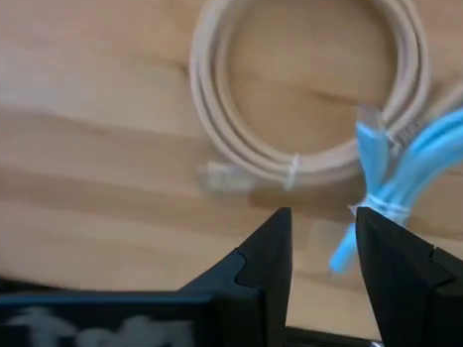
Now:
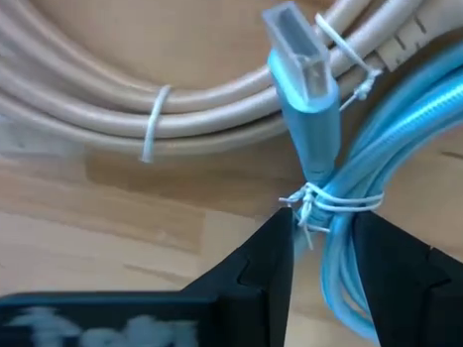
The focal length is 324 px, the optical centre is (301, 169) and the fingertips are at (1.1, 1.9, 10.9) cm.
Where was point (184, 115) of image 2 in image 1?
[308, 163]
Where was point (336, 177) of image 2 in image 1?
[385, 187]
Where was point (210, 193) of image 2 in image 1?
[317, 210]
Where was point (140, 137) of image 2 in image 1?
[285, 175]
